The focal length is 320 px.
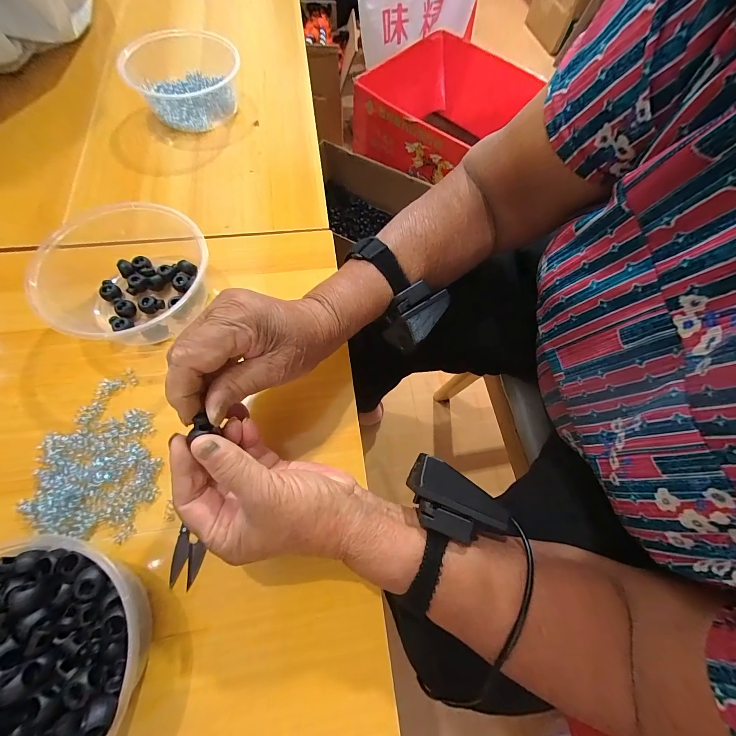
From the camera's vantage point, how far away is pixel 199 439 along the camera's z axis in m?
0.199

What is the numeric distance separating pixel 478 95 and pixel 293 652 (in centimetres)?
126.2

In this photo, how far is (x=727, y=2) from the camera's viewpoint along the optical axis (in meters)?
0.129

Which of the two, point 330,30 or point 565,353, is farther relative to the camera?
point 330,30

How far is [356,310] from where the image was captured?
26.1cm

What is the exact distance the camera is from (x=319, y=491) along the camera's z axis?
8.14 inches

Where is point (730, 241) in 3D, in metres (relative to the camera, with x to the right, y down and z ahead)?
(0.165, -0.057, 0.148)

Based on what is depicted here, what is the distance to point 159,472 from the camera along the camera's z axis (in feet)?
0.893

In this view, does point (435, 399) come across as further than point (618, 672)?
Yes

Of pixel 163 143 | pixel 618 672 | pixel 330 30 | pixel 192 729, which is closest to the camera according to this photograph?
pixel 618 672

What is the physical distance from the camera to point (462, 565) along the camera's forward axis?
0.209 meters

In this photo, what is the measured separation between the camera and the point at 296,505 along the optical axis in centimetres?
19.5

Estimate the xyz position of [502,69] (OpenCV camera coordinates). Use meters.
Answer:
(0.367, -0.814, 0.886)

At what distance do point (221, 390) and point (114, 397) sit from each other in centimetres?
16.2

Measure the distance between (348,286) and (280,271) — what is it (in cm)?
13.3

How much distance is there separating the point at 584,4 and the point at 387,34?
117.9 centimetres

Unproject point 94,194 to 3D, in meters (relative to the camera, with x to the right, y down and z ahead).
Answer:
(-0.326, -0.207, 0.387)

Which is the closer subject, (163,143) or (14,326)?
(14,326)

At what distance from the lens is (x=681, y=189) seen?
160 mm

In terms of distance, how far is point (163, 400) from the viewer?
29.7 centimetres

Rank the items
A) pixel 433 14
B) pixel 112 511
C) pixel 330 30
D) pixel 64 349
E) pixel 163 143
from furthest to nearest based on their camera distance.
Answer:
pixel 330 30, pixel 433 14, pixel 163 143, pixel 64 349, pixel 112 511

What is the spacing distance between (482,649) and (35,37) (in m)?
0.835

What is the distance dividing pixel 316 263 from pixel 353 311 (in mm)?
134
